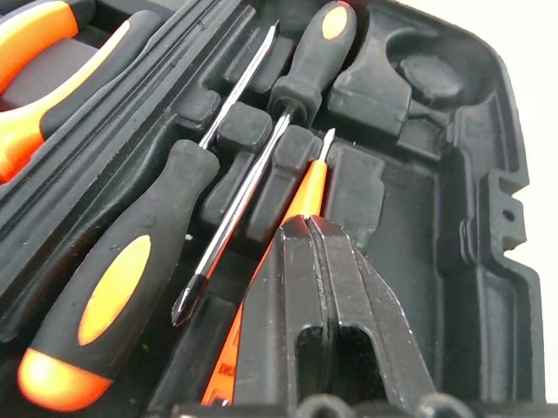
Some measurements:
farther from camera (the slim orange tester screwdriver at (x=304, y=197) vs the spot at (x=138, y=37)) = The spot at (x=138, y=37).
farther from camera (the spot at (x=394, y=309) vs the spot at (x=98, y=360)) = The spot at (x=98, y=360).
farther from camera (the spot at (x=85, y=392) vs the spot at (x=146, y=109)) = The spot at (x=146, y=109).
